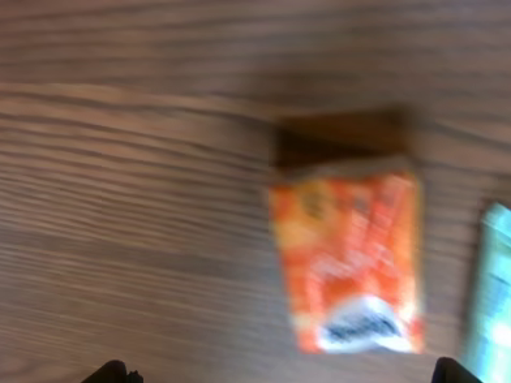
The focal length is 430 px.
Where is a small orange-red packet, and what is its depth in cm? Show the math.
Position in the image: (344, 207)
Edge pixels: (280, 256), (417, 253)
Size in the image = √((417 − 280)² + (256 − 253)²) = 137 px
Physical size ≈ 4.8 cm
Distance = focal length × physical size / size in the image = 430 × 4.8 / 137 = 15.1 cm
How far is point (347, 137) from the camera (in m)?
0.16
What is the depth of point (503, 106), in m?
0.14
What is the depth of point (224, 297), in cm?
20.4
